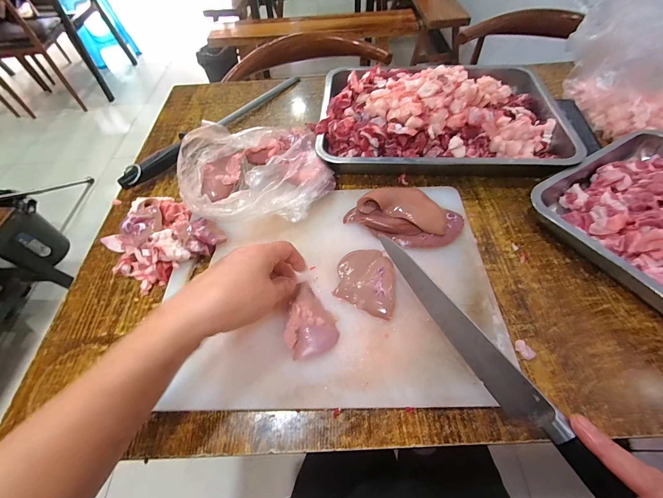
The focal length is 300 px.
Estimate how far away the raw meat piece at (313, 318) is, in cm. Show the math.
Endpoints: (305, 282), (305, 359)
True span: about 8.5 cm
Span in pixels = 359 - 282 = 77 px
Depth = focal length * true span / span in pixels = 300 * 8.5 / 77 = 33.1 cm
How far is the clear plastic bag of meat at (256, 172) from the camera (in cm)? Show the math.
Endpoints: (176, 171), (333, 174)
True span: about 22.5 cm
Span in pixels = sqrt((333 - 176)^2 + (174 - 171)^2) = 157 px
Depth = focal length * true span / span in pixels = 300 * 22.5 / 157 = 43.0 cm
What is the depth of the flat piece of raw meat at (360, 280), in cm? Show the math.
Endpoints: (374, 249), (375, 316)
True span: about 8.0 cm
Span in pixels = sqrt((375 - 374)^2 + (316 - 249)^2) = 67 px
Depth = focal length * true span / span in pixels = 300 * 8.0 / 67 = 35.8 cm
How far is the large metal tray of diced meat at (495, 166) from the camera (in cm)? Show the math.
Endpoints: (315, 146), (585, 146)
True span: about 45.7 cm
Span in pixels = 585 - 315 = 270 px
Depth = focal length * true span / span in pixels = 300 * 45.7 / 270 = 50.8 cm
